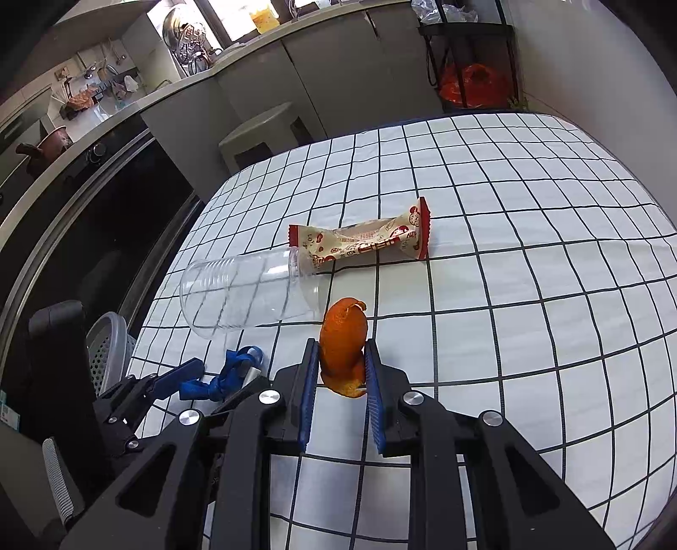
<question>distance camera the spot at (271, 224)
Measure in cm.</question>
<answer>Roughly 29.7 cm from the viewpoint.</answer>
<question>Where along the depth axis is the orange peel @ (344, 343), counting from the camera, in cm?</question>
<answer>Somewhere near 11.3 cm.</answer>
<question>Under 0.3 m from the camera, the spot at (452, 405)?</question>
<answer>yes</answer>
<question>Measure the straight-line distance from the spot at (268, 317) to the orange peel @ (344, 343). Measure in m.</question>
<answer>That's roughly 0.096 m.</answer>
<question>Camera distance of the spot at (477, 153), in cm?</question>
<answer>About 24.8 cm.</answer>
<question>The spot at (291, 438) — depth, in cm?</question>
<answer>Roughly 6.5 cm from the viewpoint.</answer>
